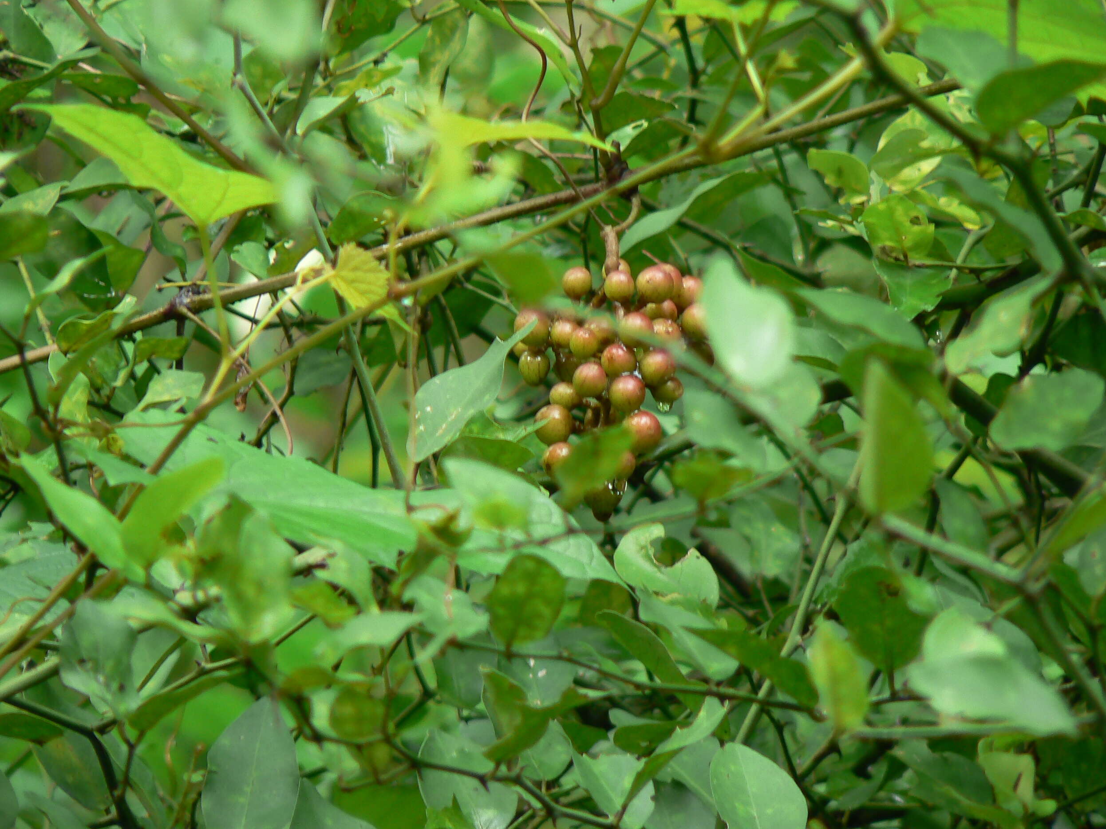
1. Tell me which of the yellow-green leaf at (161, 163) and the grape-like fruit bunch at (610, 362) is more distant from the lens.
It would be the grape-like fruit bunch.
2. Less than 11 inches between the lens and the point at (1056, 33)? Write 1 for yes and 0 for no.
0
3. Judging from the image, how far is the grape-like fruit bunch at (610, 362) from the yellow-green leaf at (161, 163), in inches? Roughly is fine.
Best guess: 8 inches.
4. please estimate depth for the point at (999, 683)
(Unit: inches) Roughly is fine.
Its depth is about 13 inches.
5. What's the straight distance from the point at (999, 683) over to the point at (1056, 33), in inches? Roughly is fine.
About 7 inches.
